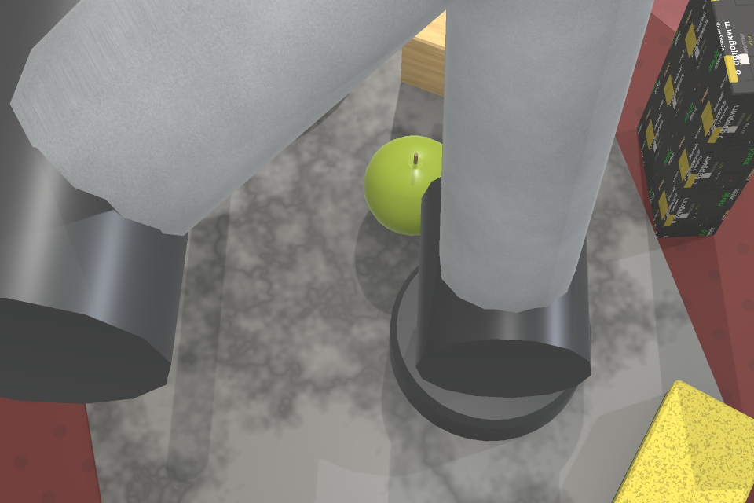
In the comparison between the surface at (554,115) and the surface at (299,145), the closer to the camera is the surface at (554,115).
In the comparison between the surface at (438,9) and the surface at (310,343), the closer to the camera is the surface at (438,9).
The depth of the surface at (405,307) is 0.694 m.
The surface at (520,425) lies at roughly 0.668 m from the camera.
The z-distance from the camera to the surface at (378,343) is 0.722 m.
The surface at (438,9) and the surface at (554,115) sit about 0.104 m from each other.
